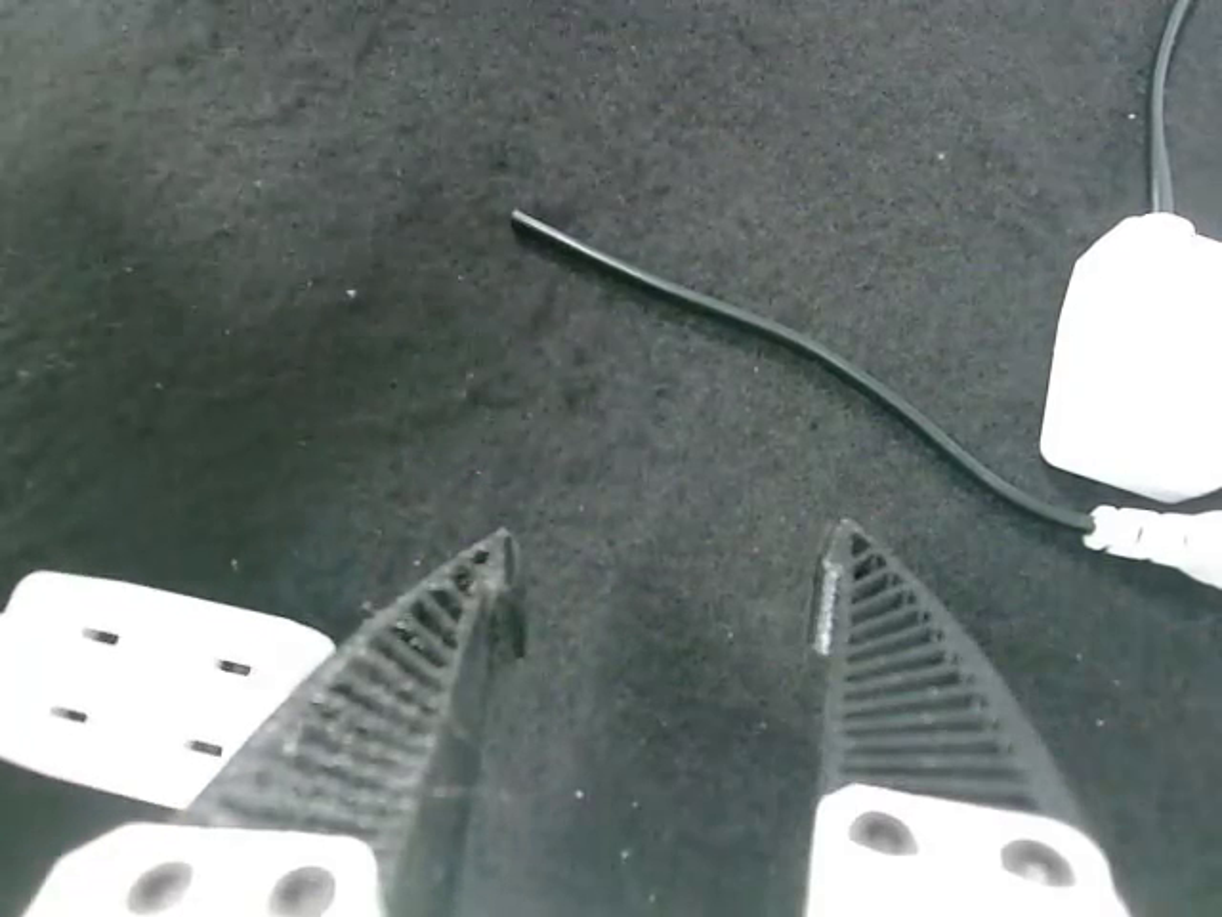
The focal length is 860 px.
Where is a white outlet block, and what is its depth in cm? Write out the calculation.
Pixel: (134, 688)
Edges: (129, 798), (175, 595)
Apparent span = √((175 - 129)² + (798 - 595)²) = 208 px
True span ≈ 3.0 cm
Distance = focal length · true span / apparent span = 860 · 3.0 / 208 = 12.4 cm
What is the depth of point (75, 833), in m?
0.141
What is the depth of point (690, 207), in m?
0.183
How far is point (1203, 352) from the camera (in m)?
0.154
